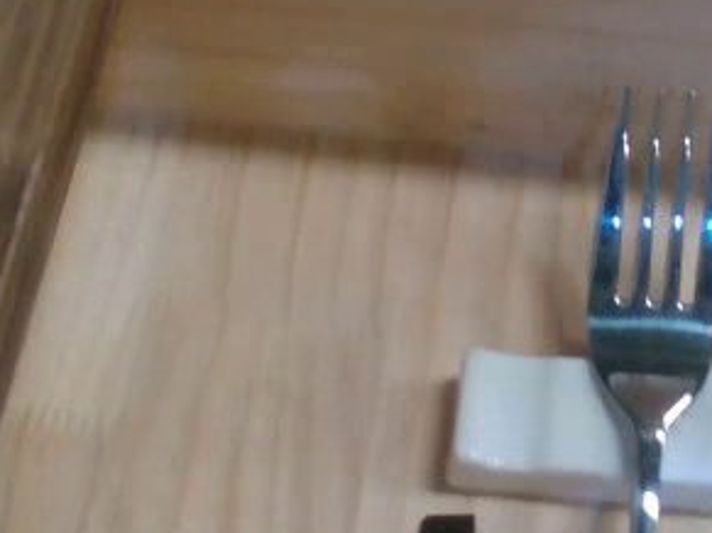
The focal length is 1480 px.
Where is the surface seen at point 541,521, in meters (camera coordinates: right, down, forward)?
(0.045, 0.062, 0.353)

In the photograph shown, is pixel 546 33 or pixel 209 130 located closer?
pixel 546 33

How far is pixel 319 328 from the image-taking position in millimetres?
382

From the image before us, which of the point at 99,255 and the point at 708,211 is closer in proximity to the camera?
the point at 708,211

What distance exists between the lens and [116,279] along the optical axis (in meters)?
0.392

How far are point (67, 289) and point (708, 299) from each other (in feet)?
0.536

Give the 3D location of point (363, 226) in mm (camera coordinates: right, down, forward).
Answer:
(2, -11, 396)

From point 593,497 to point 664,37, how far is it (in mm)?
112

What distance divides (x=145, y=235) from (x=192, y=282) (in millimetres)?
19

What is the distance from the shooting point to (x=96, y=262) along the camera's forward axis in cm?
39.5

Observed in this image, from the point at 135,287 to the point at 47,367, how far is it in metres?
0.030

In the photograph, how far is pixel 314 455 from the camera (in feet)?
1.199

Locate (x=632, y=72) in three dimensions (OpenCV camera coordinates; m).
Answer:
(0.068, -0.048, 0.361)

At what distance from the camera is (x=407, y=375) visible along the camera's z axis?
1.228 ft

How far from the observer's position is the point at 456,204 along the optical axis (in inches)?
15.66

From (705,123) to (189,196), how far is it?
13.8 cm

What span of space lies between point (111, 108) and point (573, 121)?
12.6 centimetres

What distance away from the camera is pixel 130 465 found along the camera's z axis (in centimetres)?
36.7

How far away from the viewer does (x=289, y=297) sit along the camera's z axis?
0.387 m

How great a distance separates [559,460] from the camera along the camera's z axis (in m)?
0.344

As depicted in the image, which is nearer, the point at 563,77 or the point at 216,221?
the point at 563,77
